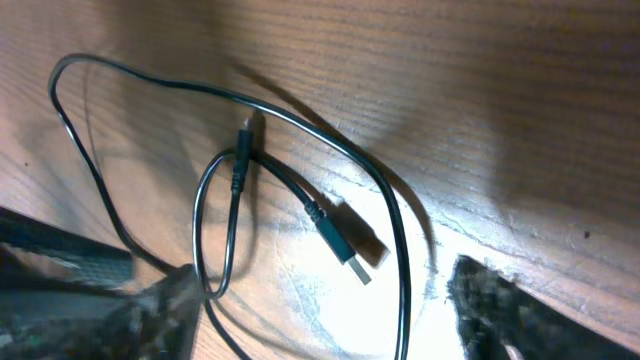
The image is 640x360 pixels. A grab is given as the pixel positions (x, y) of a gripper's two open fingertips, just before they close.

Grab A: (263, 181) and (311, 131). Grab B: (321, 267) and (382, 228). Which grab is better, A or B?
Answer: B

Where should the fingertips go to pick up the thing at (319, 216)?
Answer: [[321, 254], [365, 219]]

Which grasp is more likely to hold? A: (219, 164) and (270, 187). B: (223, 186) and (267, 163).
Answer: A

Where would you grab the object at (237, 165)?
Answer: [[222, 164], [266, 188]]

